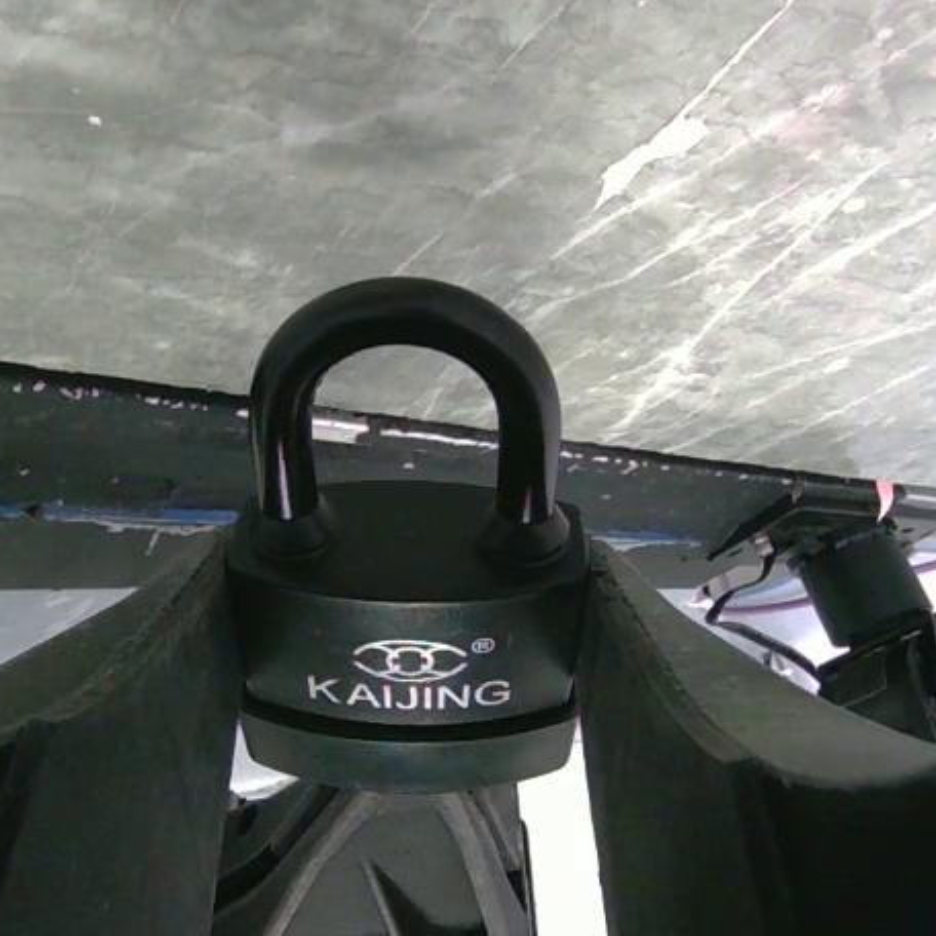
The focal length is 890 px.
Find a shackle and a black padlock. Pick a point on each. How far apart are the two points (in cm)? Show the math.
Shackle: at (432, 315), depth ≈ 11.2 cm
Black padlock: at (407, 581), depth ≈ 12.5 cm
Gap across the image ≈ 3.6 cm
Depth gap = 12.5 - 11.2 = 1.3 cm
Distance = √(gap across the image² + depth gap²) = √(3.6² + 1.3²) = 3.8 cm
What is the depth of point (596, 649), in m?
0.120
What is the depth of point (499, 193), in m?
0.224
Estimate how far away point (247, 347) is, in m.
0.248
